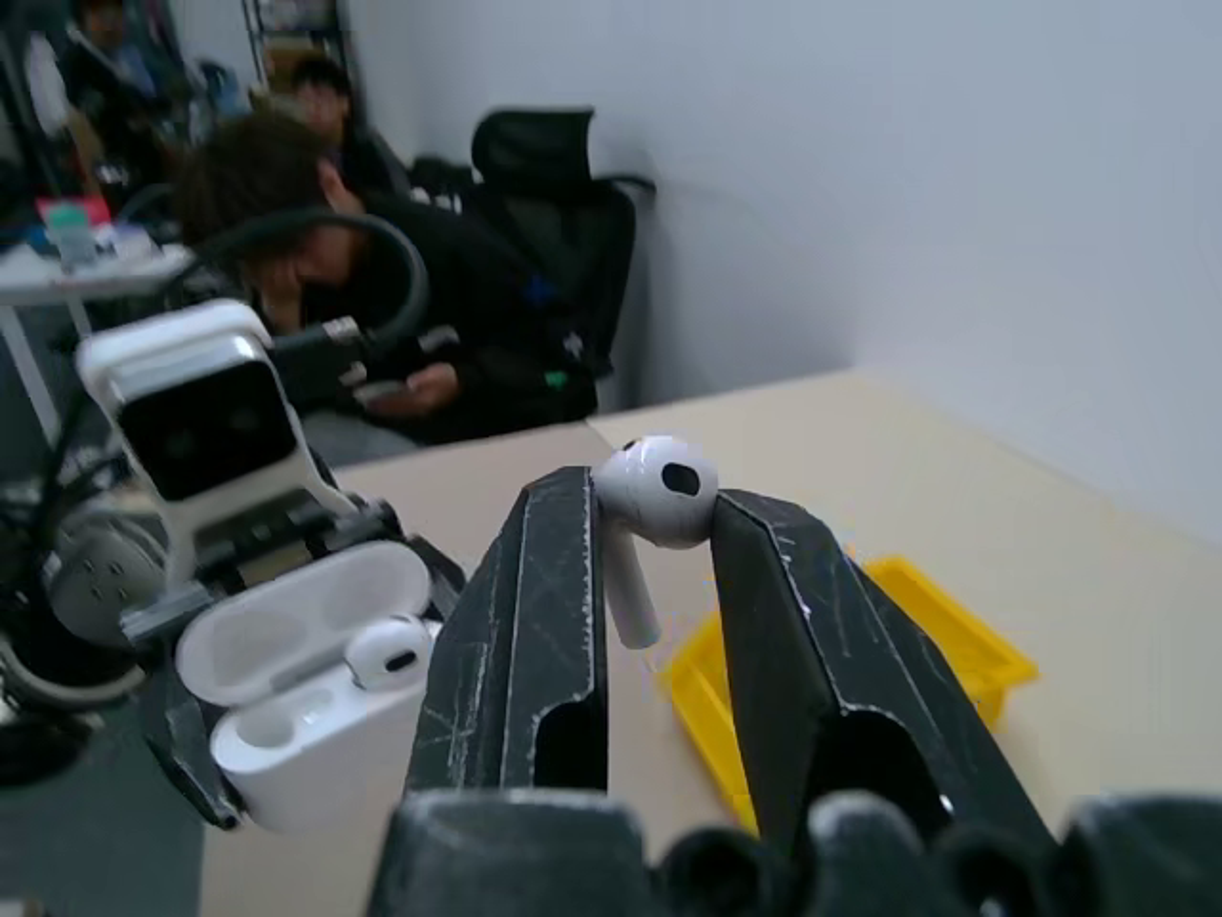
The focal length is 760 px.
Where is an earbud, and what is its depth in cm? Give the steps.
Pixel: (388, 654)
Edges: (376, 622), (404, 685)
Size in the image = √((404 − 376)² + (685 − 622)²) = 69 px
Real size ≈ 1.4 cm
Depth = focal length × real size ÷ size in the image = 760 × 1.4 ÷ 69 = 15.4 cm
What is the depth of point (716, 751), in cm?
39.7
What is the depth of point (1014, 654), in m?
0.404
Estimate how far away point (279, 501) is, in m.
0.213
